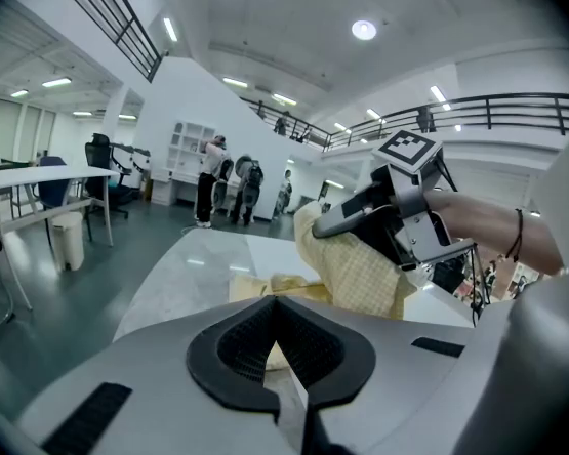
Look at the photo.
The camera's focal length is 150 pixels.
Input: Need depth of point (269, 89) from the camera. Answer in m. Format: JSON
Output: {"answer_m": 6.02}
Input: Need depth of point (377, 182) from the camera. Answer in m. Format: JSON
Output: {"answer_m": 0.16}
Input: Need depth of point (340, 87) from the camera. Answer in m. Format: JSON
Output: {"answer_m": 4.77}
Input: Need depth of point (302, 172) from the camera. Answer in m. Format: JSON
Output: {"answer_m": 6.49}
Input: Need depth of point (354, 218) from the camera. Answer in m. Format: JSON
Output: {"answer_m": 0.17}
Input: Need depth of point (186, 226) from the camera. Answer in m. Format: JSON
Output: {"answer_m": 2.16}
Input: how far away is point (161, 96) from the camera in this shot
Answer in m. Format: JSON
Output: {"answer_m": 2.27}
